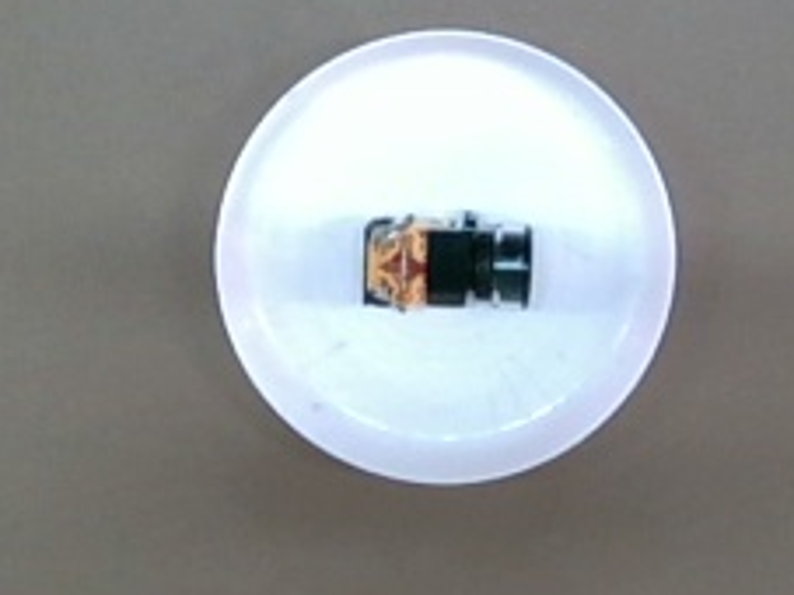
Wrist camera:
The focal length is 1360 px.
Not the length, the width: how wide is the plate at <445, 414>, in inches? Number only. 7
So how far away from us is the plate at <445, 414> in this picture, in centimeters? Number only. 57
